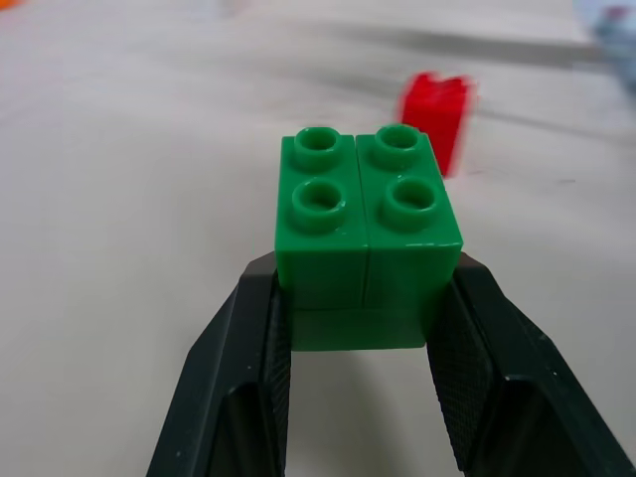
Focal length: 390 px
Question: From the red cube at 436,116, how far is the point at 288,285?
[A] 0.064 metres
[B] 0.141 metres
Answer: [B]

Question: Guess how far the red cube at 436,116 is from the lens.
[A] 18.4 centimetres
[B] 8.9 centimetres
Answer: [A]

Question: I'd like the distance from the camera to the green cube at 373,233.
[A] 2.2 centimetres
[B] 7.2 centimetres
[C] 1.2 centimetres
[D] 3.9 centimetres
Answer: [B]

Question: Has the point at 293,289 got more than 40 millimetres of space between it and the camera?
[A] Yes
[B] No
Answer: [A]

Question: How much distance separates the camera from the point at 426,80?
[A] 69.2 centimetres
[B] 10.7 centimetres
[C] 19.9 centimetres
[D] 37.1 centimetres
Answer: [C]

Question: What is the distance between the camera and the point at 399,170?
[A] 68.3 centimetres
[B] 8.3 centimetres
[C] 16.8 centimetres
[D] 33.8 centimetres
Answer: [B]

